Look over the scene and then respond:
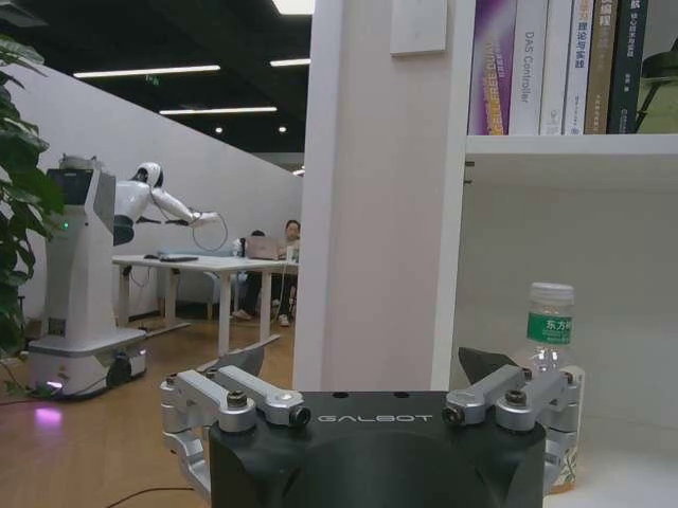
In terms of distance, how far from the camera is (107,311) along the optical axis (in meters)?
2.422

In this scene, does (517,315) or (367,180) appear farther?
(367,180)

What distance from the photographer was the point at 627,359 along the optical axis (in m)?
0.583

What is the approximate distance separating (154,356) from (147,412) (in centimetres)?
100.1

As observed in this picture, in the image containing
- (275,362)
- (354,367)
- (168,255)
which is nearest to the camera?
(354,367)

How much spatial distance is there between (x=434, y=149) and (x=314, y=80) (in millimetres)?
234

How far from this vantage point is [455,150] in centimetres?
40.8

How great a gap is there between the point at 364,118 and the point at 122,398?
90.82 inches

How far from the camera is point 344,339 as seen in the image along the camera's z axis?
71.6 centimetres

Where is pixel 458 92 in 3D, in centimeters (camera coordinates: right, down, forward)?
(11.7, -16.1, 40.6)

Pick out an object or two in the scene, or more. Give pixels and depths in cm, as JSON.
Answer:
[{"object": "white wall", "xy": [181, 159], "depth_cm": 468.6}]

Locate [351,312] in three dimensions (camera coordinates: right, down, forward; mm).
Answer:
(22, 93, 711)

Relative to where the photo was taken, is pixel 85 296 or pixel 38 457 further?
pixel 85 296

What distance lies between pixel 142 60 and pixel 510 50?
7192 mm

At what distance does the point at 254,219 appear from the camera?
6.013 m

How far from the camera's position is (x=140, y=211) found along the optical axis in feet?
8.830

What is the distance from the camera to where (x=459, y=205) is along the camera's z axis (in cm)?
41.0

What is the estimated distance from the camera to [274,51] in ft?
19.011
